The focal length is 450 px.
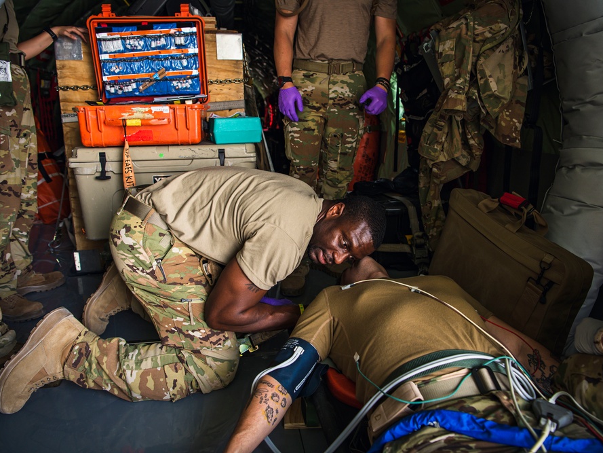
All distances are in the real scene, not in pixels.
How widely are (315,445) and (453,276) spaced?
1.09m

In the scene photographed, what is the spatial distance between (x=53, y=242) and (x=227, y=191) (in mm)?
2520

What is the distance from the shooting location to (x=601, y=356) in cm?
128

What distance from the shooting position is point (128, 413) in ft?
6.13

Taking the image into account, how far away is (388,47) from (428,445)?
2591 mm

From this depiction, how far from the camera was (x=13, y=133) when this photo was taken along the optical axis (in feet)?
8.28

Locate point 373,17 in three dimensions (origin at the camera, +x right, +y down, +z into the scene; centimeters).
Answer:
(52, -151, 330)

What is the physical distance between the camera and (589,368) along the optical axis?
128 centimetres

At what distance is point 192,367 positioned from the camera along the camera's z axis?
192 centimetres

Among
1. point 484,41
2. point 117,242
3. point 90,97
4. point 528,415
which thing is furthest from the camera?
point 90,97

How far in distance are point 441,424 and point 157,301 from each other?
4.36 ft

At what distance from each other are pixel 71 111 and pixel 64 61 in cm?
30

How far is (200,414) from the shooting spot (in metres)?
1.87

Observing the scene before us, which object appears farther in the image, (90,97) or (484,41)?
(90,97)

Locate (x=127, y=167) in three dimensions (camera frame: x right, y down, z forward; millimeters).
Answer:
(-991, -337, 2621)

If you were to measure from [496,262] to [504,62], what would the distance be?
3.84 ft

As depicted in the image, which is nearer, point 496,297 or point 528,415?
point 528,415

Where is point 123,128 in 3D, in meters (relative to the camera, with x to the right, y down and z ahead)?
(-1.03, -0.57, 2.64)

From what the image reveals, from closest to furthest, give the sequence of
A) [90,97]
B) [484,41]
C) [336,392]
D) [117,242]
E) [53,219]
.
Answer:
[336,392] < [117,242] < [484,41] < [90,97] < [53,219]

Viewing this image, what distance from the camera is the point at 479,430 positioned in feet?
3.56

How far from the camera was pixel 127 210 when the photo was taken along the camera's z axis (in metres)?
1.99

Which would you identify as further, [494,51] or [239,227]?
[494,51]

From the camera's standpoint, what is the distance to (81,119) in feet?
8.57
